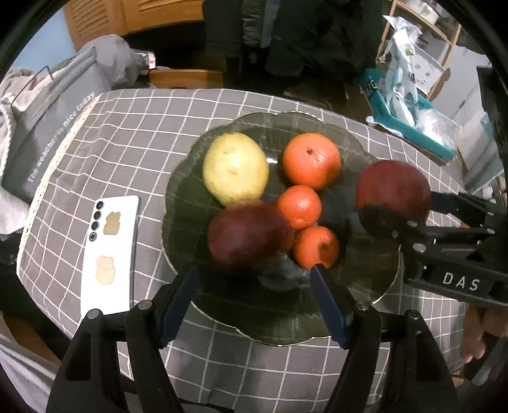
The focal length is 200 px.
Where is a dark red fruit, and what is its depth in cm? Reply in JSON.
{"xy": [249, 235], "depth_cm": 14.5}
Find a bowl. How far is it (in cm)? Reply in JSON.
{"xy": [272, 307], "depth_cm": 17.3}
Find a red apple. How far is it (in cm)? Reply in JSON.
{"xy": [396, 185], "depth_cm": 11.1}
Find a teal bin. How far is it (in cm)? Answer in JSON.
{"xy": [371, 76], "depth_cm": 39.9}
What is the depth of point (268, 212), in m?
0.158
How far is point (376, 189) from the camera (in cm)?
12.0
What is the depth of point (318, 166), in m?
0.187
